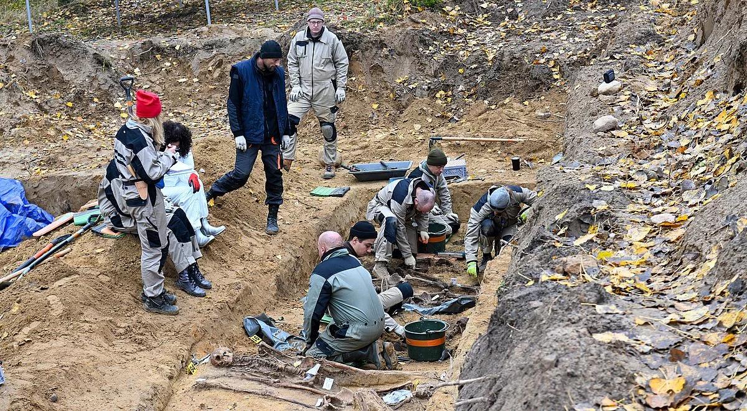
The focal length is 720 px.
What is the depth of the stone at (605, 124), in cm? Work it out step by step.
Edges: (592, 124), (618, 122)
Actual span ~ 29.1 cm
Span in the image = sqrt((618 - 592)**2 + (124 - 122)**2) = 26 px
Distance = focal length * actual span / span in the image = 720 * 29.1 / 26 = 805.8 cm
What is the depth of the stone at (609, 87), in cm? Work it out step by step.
Edges: (597, 90), (622, 85)
Actual span ~ 32.2 cm
Span in the image = sqrt((622 - 597)**2 + (90 - 85)**2) = 25 px
Distance = focal length * actual span / span in the image = 720 * 32.2 / 25 = 927.4 cm
